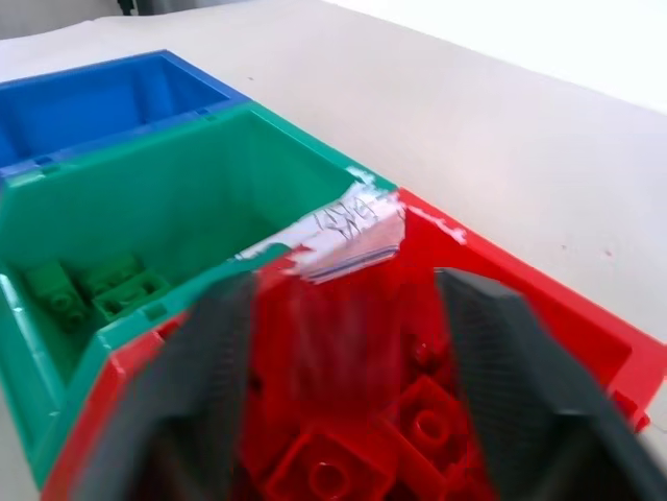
point (31, 460) camera distance: 5in
point (193, 106) or point (460, 238) in front: point (460, 238)
lens-to-point (179, 65) distance: 12in
straight-line distance point (193, 106) to point (239, 124): 4in
